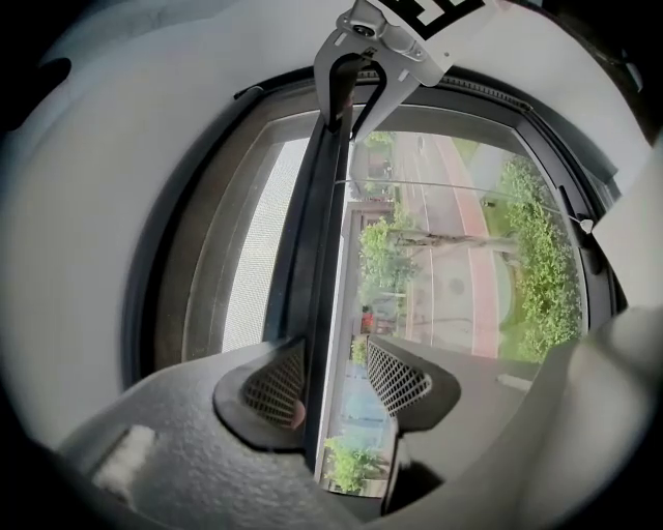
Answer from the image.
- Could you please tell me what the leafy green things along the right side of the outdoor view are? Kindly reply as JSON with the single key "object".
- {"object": "trees"}
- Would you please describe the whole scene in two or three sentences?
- A wide-angle camera looks past dark gripper fingers with mesh-patterned pads towards a dark-framed window set in a pale wall. Through the glass, a street with a reddish lane and green trees can be seen, turned sideways in the picture. A grey and white device with two prongs reaches in from the top.
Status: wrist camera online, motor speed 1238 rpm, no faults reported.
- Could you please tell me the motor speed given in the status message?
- 1238 rpm
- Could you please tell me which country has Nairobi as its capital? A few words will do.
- Kenya
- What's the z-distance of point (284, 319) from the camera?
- ~10.2 centimeters
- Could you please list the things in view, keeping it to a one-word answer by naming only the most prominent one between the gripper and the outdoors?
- Window
